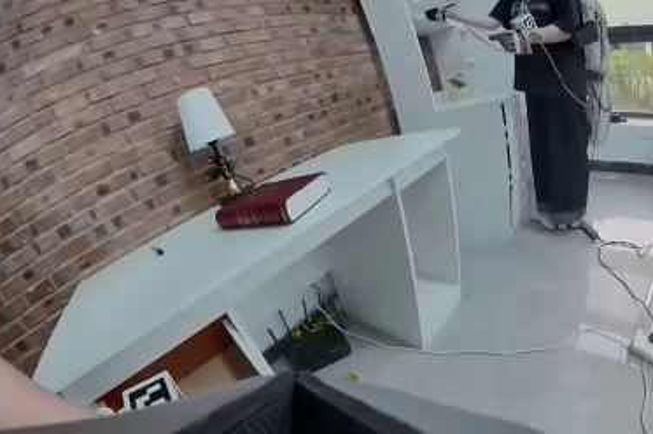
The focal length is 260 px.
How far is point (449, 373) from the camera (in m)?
0.80
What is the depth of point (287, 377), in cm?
10.1
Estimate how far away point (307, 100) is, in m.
1.11
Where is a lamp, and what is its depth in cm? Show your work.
Location: (205, 123)
Opposite edges: (196, 151), (234, 133)
Apparent size = √((234 - 196)² + (151 - 133)²) = 42 px
Actual size ≈ 13.0 cm
Depth = focal length · actual size / apparent size = 260 · 13.0 / 42 = 80.5 cm
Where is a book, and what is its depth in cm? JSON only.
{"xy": [279, 203], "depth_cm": 45.8}
